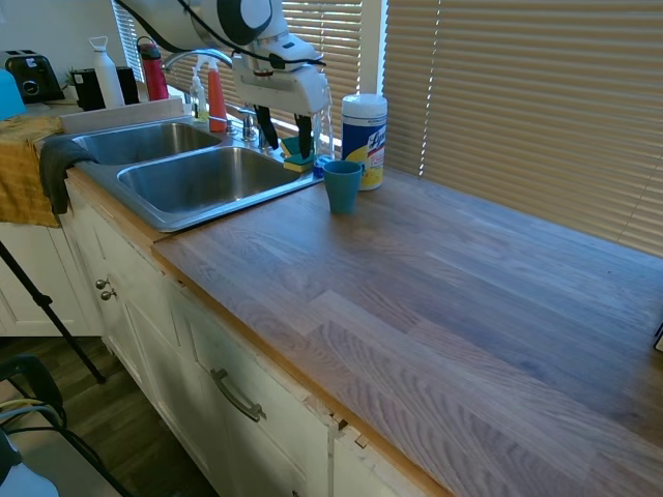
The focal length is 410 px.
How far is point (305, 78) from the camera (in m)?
0.641
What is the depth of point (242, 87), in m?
0.751
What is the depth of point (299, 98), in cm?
67.0
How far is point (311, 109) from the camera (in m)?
0.667
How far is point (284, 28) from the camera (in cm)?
64.0
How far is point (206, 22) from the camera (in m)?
0.539
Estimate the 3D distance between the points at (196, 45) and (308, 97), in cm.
17.7
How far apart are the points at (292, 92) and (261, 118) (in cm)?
12.9
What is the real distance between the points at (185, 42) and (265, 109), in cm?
20.5
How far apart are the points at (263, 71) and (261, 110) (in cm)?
9.8
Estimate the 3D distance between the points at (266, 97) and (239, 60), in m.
0.081
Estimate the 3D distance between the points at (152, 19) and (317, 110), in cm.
26.4
